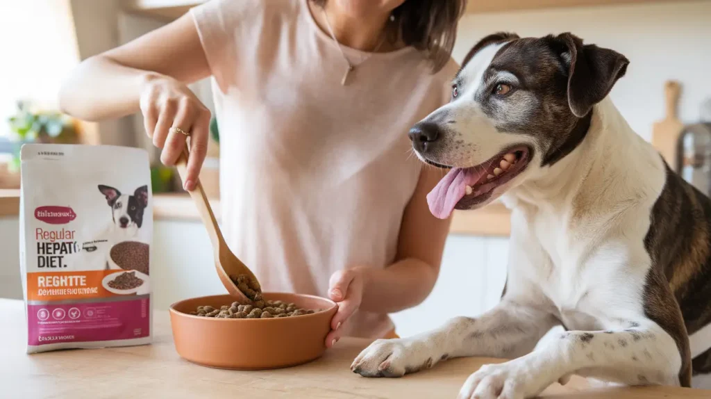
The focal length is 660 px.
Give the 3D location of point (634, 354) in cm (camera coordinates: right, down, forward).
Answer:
(40, 22, 96)

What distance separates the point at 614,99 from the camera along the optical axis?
2.93 meters

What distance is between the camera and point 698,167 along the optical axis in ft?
8.87

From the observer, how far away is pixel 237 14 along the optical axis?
4.93 ft

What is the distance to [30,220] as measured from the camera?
101cm

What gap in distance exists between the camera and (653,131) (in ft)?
9.20

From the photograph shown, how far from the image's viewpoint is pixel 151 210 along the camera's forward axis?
1.11 metres

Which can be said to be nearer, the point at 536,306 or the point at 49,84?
the point at 536,306

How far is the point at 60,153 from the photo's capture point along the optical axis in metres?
1.03

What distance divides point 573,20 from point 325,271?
2.01m

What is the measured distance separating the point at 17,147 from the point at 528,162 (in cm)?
278

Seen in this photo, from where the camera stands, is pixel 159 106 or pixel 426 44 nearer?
pixel 159 106

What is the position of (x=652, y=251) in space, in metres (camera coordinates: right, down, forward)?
(0.49, 0.09, 1.09)

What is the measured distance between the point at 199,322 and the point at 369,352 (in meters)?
0.25

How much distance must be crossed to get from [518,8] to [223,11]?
6.13ft

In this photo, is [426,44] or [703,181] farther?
[703,181]

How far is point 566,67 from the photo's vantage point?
1171 mm

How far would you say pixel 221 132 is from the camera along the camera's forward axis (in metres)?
1.65

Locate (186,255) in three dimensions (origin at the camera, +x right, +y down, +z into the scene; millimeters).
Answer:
(-791, 262, 3109)

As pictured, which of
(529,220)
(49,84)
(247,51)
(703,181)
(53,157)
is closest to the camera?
(53,157)

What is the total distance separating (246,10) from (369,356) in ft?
2.92

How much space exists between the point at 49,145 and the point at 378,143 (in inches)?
28.1

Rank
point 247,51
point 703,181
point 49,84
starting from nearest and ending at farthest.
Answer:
point 247,51 < point 703,181 < point 49,84
